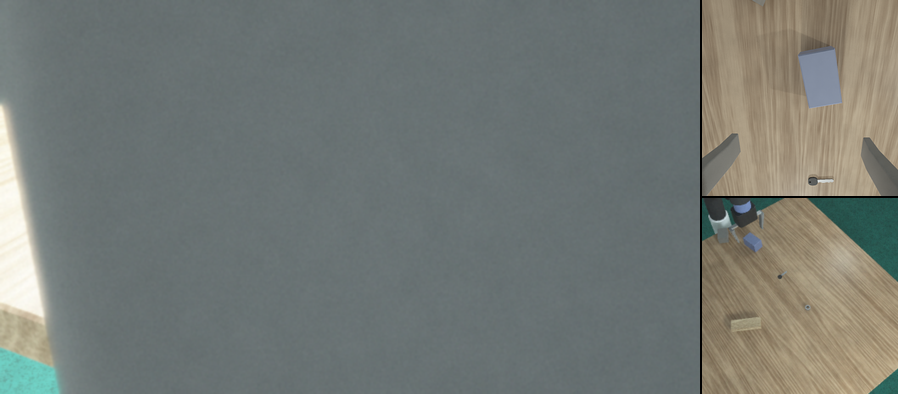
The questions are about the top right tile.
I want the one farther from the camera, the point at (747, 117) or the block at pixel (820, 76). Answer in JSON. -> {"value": "point at (747, 117)"}
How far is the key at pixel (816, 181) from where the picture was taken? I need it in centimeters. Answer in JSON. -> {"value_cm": 31.6}
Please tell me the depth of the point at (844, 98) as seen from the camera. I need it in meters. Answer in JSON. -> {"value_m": 0.258}
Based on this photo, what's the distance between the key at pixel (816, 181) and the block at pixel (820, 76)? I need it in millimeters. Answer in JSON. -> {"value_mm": 214}
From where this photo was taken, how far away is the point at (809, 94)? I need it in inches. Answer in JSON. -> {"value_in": 8.3}
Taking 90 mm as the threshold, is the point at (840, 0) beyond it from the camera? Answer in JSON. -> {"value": true}
